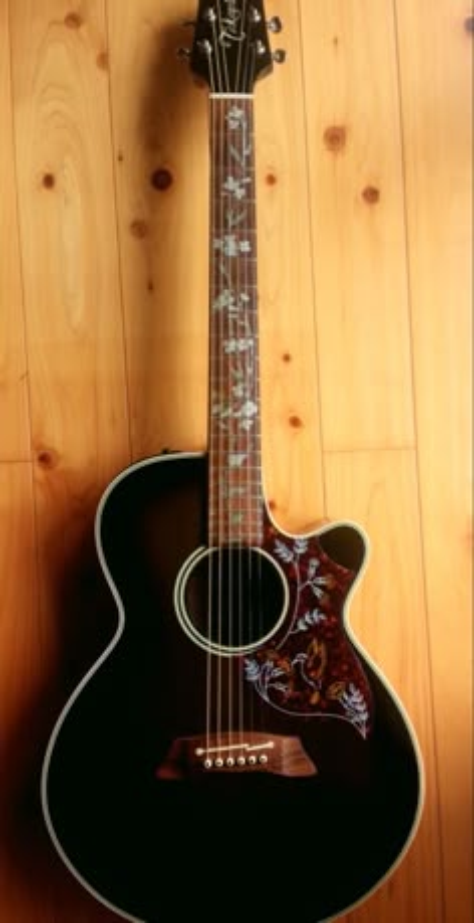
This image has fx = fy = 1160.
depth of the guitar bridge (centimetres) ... 113.7
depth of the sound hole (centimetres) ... 114.9
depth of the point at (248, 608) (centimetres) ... 115.2
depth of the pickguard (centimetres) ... 115.3
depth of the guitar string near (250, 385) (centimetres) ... 116.4
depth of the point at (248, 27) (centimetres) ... 118.8
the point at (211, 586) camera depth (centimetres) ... 114.8
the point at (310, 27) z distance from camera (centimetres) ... 129.4
